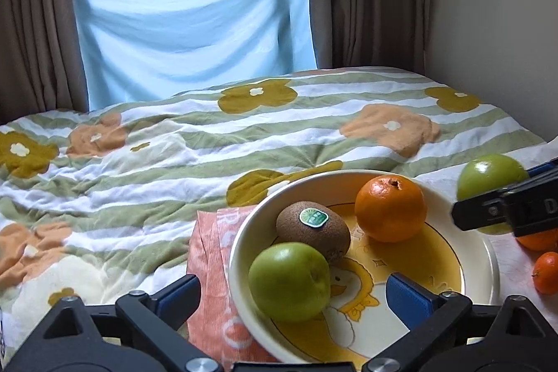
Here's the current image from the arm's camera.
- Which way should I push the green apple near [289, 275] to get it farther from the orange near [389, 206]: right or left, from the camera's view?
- Left
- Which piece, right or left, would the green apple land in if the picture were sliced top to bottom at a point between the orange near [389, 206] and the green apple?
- Left
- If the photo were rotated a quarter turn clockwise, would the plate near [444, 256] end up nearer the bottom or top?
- Bottom
